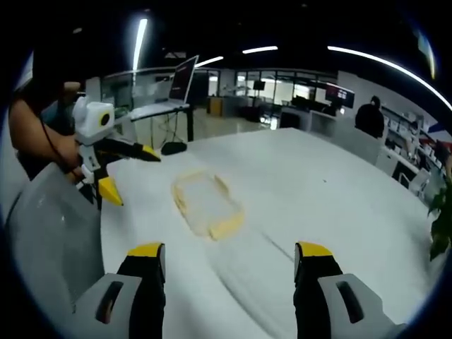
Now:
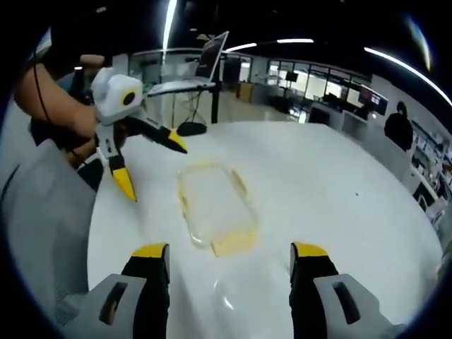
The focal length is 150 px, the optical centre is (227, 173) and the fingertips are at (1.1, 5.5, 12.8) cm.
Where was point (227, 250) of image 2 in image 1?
[222, 235]
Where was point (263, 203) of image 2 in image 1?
[244, 197]
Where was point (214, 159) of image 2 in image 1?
[198, 170]
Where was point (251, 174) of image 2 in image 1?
[232, 178]
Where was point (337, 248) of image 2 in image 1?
[320, 230]
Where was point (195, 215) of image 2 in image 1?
[191, 213]
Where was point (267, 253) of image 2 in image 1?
[255, 234]
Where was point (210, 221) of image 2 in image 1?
[204, 216]
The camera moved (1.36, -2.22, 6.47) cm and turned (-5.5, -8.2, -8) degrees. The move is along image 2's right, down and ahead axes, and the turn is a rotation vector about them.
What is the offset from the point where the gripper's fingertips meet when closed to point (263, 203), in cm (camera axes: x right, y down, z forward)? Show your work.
Match in image 1: (244, 197)
Lens distortion: small
With the camera's turn undone = (244, 197) rotated by (5.5, 8.2, 8) degrees = (263, 187)
Disparity in y = 187 − 203 = -16 px
Pixels from centre = 187 − 173 = 14 px
Depth = (focal length × move down − pixels from centre × move ahead) ÷ disparity = (150 × (-2.22) − 14 × 6.47) ÷ (-16) = (-333 − 90.58) ÷ (-16) = -423.58 ÷ (-16) = 26.5 cm
Right of the camera ≈ 6.6 cm
Down from the camera ≈ 5.3 cm
Offset = (right, down, depth) − fingertips = (6.6, 5.3, 26.5) − (1.1, 5.5, 12.8) = (5.5, -0.2, 13.7) cm
Would closing now pinch that exact spot? no
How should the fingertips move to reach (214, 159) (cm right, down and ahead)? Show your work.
Match in image 1: (198, 170)
Lens distortion: small
With the camera's turn undone = (198, 170) rotated by (5.5, 8.2, 8) degrees = (221, 153)
Disparity in x = 221 − 214 = 7 px, too small to triangulate
Depth by eye ≈ 35.3 cm
Right of the camera = (x − centre x) × depth ÷ focal length = (214 − 227) × 35.3 ÷ 150 = -3.1 cm
Down from the camera = (y − centre y) × depth ÷ focal length = (159 − 173) × 35.3 ÷ 150 = -3.3 cm
Offset = (right, down, depth) − fingertips = (-3.1, -3.3, 35.3) − (1.1, 5.5, 12.8) = (-4.2, -8.8, 22.5) cm
Would closing now pinch that exact spot? no
